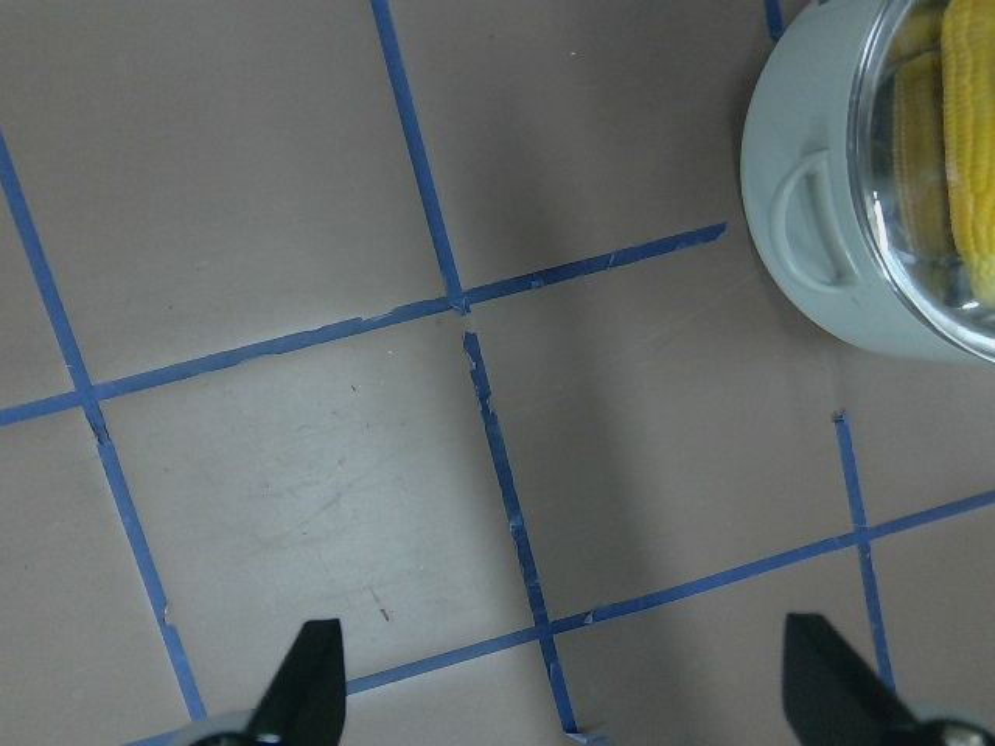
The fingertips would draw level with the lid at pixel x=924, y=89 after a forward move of 303mm.
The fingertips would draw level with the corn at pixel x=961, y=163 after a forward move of 274mm.
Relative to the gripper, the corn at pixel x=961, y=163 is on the right.
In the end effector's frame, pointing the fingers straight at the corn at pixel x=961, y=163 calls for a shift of 250mm to the right and 150mm up.
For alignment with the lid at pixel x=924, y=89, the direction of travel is right.
